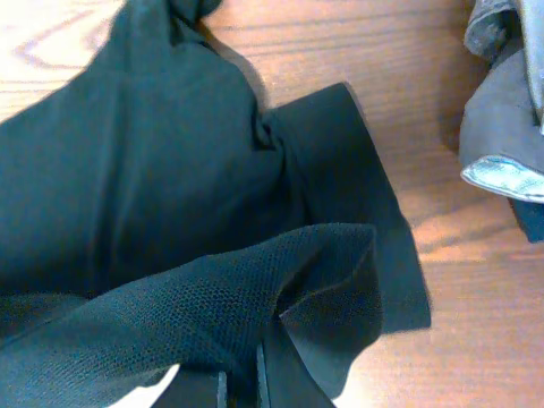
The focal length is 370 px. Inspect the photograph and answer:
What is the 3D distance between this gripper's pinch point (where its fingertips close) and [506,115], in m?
0.22

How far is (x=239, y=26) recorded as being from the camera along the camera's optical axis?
358 millimetres

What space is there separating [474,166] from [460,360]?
0.451 feet

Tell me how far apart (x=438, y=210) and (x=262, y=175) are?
14.1 cm

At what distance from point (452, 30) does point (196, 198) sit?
0.859 feet

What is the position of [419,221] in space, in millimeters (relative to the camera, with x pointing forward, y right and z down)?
(295, 113, 14)

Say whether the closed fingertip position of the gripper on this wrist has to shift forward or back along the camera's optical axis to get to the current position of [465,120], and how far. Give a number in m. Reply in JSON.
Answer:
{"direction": "forward", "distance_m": 0.152}

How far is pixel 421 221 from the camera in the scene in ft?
0.97

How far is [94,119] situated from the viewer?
1.165 feet

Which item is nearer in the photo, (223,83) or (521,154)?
(521,154)

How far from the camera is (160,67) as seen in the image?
1.165 feet

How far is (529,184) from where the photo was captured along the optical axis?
0.831 ft

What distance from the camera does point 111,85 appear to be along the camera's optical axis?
35.9 centimetres

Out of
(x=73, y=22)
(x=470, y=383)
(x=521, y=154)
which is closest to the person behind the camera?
(x=521, y=154)

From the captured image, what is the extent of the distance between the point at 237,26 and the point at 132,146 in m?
0.16

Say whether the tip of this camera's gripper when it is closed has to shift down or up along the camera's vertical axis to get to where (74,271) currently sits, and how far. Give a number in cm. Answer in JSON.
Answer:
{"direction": "down", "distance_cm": 2.9}

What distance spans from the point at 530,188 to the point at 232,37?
27.7cm

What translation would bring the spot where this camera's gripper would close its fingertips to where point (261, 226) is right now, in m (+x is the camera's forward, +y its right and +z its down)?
(0.220, -0.001, -0.016)

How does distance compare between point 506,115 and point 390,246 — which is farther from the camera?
point 390,246

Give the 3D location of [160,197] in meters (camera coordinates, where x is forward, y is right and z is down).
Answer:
(0.329, -0.102, -0.006)

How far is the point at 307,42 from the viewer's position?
34.3 cm

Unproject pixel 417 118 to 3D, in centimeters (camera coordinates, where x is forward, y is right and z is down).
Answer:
(31.2, 11.8, -7.0)

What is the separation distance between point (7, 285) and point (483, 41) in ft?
1.48

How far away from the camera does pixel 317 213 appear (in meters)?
0.30

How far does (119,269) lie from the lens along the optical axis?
1.061ft

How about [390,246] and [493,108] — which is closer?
[493,108]

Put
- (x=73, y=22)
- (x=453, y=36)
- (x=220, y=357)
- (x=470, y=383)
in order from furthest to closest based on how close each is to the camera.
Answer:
(x=73, y=22), (x=453, y=36), (x=470, y=383), (x=220, y=357)
